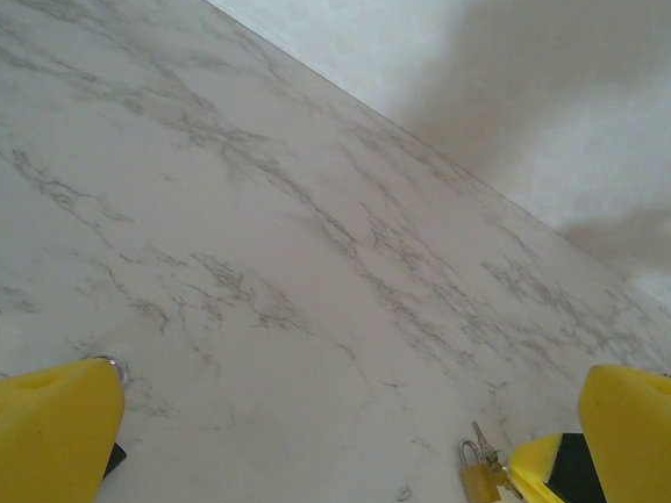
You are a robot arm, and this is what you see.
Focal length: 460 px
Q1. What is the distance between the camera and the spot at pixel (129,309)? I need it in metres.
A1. 0.261 metres

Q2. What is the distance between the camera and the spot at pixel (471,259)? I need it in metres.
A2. 0.483 metres

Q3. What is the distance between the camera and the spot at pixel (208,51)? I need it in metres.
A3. 0.455 metres

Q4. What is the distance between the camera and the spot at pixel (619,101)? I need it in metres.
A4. 0.507 metres

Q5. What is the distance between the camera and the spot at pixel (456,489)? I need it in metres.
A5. 0.304 metres

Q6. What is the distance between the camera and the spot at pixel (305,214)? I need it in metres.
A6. 0.387 metres

